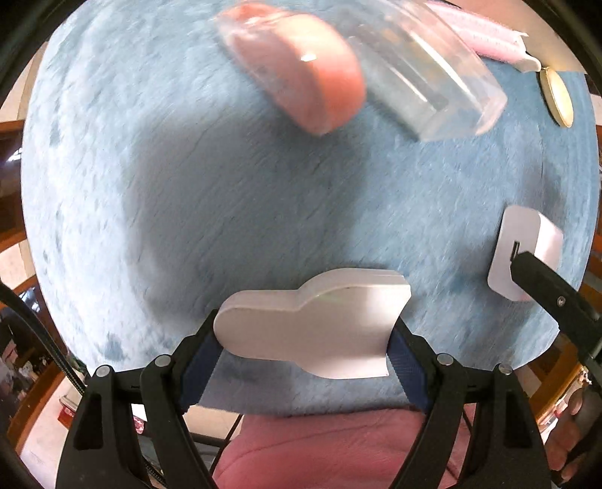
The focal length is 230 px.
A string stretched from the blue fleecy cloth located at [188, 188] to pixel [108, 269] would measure 6.0 centimetres.
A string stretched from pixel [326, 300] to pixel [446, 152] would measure 7.2 centimetres.
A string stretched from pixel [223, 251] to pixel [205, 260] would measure 0.8 centimetres.
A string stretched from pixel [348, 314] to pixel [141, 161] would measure 9.8 centimetres.
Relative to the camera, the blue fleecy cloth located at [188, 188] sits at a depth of 7.2 centimetres.
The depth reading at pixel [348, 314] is 8.4 centimetres.
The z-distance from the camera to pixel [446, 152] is 6.9 centimetres.
